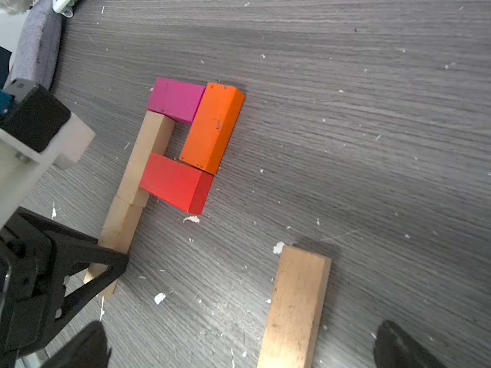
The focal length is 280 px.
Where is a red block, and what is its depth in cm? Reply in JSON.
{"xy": [177, 183], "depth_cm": 21.1}
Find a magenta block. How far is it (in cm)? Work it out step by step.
Location: (174, 100)
Edges: (169, 116), (181, 82)
Apparent size = √((181 − 169)² + (116 − 82)²) = 36 px
Real size ≈ 2.9 cm
Distance = focal length × real size / apparent size = 280 × 2.9 / 36 = 22.6 cm
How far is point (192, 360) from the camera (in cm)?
18.8
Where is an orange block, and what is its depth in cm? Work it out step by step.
Location: (223, 98)
Edges: (193, 119), (231, 133)
Apparent size = √((231 − 193)² + (133 − 119)²) = 40 px
Real size ≈ 3.1 cm
Distance = focal length × real size / apparent size = 280 × 3.1 / 40 = 21.7 cm
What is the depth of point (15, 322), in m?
0.152
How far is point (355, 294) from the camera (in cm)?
14.7
